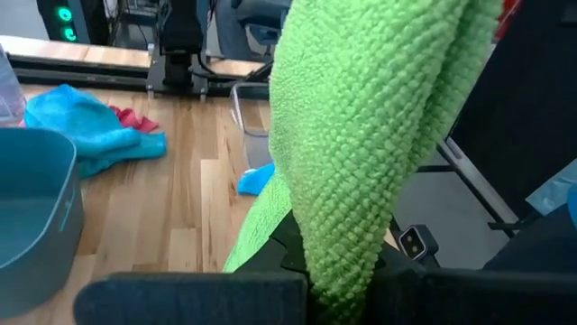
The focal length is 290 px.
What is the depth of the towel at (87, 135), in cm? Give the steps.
Real size ≈ 17.2 cm
Edges: (27, 103), (128, 158)
Apparent size = sqrt((128 - 27)^2 + (158 - 103)^2) = 115 px
Distance from the camera = focal length * real size / apparent size = 290 * 17.2 / 115 = 43.4 cm
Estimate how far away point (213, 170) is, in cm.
52.4
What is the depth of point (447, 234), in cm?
174.0
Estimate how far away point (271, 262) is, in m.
0.063
